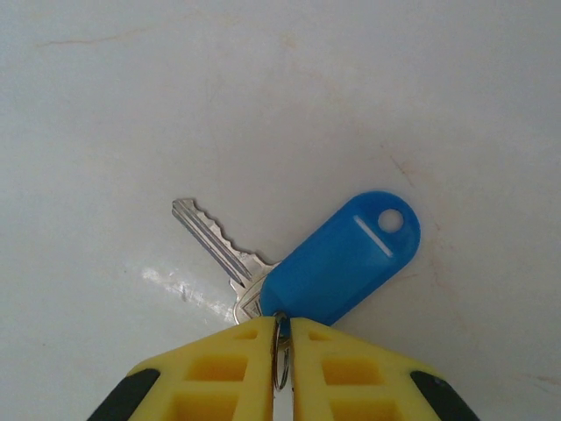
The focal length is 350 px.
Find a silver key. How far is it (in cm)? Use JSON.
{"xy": [248, 271], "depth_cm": 10.0}
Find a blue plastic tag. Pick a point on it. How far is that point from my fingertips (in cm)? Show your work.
Where the fingertips would meet: at (283, 333), depth ~ 9.4 cm
Blue plastic tag: at (349, 256), depth ~ 8.9 cm
Forward = object depth - fingertip depth = 8.9 - 9.4 = -0.5 cm
Right of the fingertips ~ 1.7 cm
Down from the fingertips ~ -2.2 cm
Total distance = sqrt(forward**2 + right**2 + down**2) = sqrt((-0.5)**2 + 1.7**2 + (-2.2)**2) = 2.8 cm
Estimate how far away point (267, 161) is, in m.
0.10
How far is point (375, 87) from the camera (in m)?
0.09
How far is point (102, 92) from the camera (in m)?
0.10
